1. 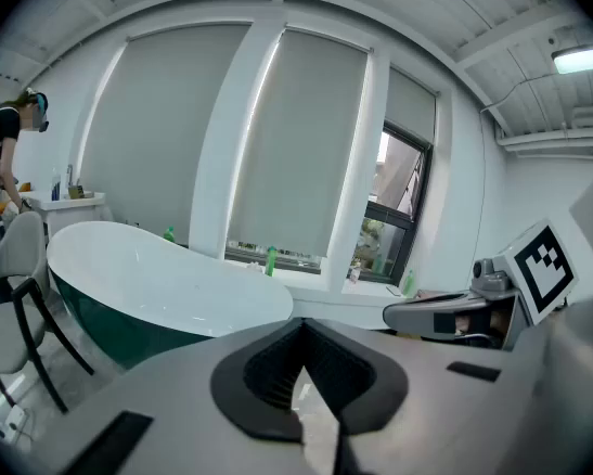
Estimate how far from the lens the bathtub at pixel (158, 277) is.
around 83.9cm
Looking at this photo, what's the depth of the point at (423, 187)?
around 126.9cm
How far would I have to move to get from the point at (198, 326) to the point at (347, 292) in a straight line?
around 101.0cm
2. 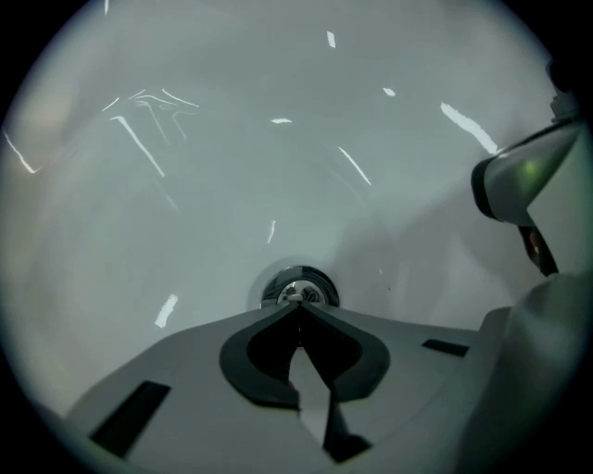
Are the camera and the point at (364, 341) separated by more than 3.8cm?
yes
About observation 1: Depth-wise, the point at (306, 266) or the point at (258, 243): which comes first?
the point at (258, 243)
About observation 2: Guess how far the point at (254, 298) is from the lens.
around 12.3cm
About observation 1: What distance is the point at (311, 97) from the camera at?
around 98.2cm
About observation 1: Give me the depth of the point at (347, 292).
around 110.5cm
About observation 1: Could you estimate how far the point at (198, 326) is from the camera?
around 83.0cm
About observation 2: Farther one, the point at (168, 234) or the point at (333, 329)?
the point at (168, 234)
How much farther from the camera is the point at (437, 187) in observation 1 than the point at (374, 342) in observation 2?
107.6cm
